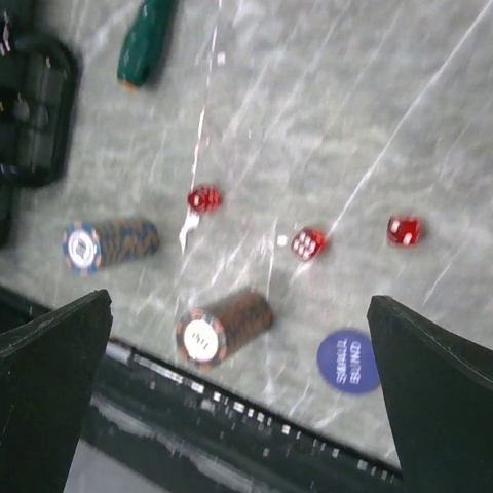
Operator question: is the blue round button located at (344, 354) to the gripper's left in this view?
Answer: No.
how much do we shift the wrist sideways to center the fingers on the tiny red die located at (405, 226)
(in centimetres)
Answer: 9.8 centimetres right.
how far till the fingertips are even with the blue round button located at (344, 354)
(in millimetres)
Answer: 63 millimetres.
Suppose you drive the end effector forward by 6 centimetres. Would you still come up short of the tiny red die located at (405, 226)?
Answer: Yes.
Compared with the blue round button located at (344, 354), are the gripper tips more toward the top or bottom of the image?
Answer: Top.
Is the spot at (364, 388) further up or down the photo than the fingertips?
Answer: Down.
